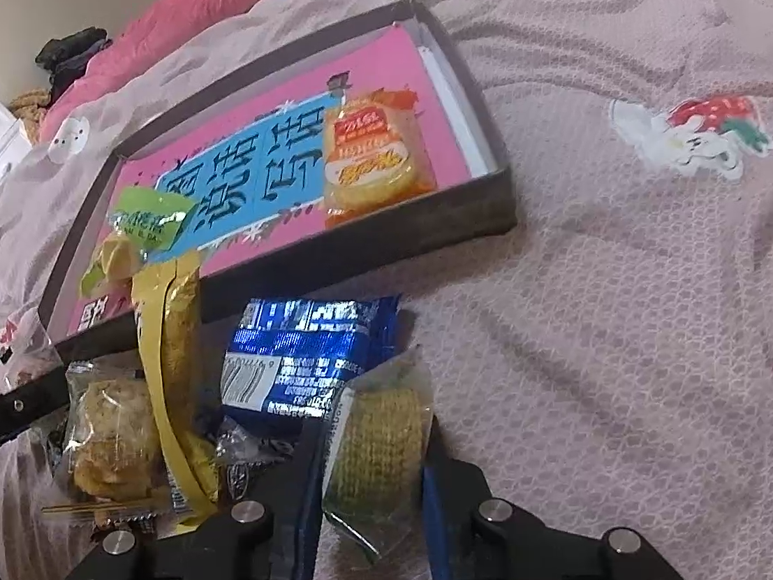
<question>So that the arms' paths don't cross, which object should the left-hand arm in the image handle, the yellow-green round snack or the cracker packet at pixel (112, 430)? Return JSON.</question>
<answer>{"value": "the cracker packet"}</answer>
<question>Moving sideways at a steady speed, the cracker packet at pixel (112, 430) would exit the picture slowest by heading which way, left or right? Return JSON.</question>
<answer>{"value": "right"}</answer>
